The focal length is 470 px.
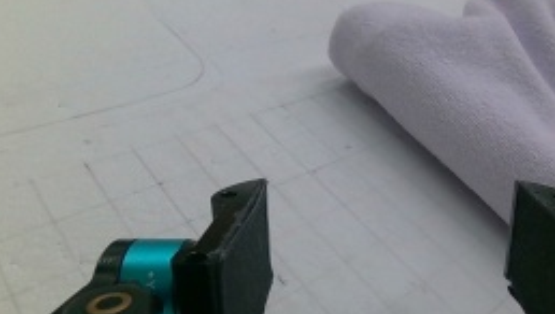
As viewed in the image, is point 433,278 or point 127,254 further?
point 433,278

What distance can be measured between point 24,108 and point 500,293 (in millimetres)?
216

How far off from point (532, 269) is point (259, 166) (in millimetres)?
137

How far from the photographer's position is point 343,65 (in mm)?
258

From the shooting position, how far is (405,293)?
164 millimetres

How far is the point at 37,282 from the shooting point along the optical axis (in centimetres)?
15.7

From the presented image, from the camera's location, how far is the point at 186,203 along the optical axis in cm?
18.9

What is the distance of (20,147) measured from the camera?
20.4 cm

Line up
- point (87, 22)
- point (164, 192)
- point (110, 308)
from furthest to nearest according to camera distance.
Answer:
point (87, 22)
point (164, 192)
point (110, 308)

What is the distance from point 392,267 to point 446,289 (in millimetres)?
22

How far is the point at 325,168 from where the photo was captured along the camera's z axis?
0.701ft

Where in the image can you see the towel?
(545,97)

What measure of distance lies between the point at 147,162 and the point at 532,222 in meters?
0.158

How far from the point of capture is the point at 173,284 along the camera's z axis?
7.3 cm

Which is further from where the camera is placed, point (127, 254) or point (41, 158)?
point (41, 158)

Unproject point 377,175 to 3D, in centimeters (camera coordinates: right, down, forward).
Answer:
(4.7, 0.9, 21.4)

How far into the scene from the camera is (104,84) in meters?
0.244

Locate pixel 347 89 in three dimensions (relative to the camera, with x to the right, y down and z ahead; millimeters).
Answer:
(41, -39, 269)
